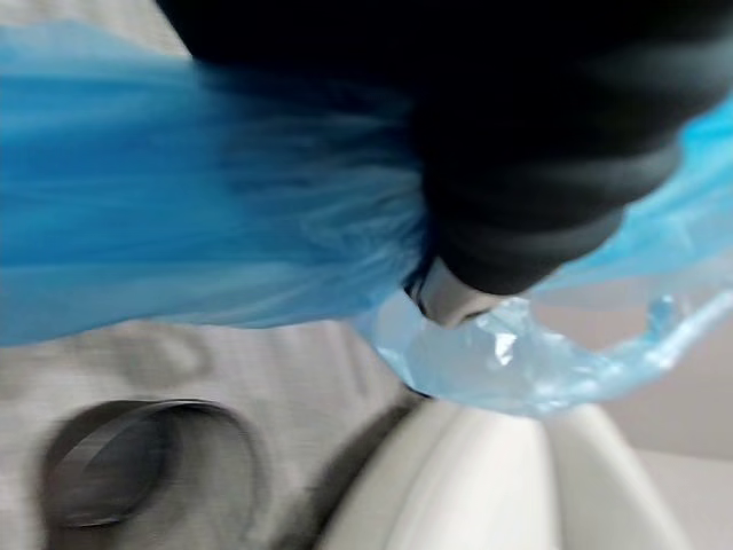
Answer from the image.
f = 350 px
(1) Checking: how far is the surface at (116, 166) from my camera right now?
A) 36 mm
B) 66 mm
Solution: B) 66 mm
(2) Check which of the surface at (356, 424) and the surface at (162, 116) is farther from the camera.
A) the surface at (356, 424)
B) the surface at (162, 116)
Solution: A) the surface at (356, 424)
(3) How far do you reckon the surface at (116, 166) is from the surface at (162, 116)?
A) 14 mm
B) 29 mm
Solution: A) 14 mm
